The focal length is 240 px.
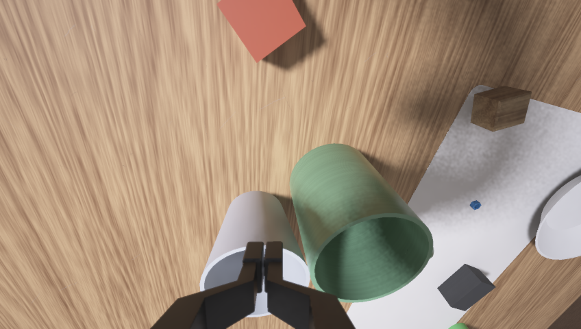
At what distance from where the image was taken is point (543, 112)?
24.6 centimetres

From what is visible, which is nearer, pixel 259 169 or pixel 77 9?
pixel 77 9

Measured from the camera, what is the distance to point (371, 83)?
209mm

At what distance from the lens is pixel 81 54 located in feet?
0.564

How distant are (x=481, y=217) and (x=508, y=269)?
14.7cm

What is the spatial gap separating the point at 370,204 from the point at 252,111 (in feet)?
0.398

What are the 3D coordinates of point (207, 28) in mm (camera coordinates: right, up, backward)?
(-59, 97, -175)

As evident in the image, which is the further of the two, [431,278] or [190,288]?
[431,278]

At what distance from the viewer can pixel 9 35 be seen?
0.162 m

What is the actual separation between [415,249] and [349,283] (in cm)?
5.6

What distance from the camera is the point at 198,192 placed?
0.237 metres

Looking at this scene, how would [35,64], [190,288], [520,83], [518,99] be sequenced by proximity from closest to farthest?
[35,64]
[518,99]
[520,83]
[190,288]

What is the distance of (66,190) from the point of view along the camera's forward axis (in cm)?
21.8

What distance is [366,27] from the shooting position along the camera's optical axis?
18.8 centimetres

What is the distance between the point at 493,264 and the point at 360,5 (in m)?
0.406

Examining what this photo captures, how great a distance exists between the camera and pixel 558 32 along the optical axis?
210mm

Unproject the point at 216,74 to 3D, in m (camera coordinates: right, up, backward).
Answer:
(-0.057, 0.070, -0.190)
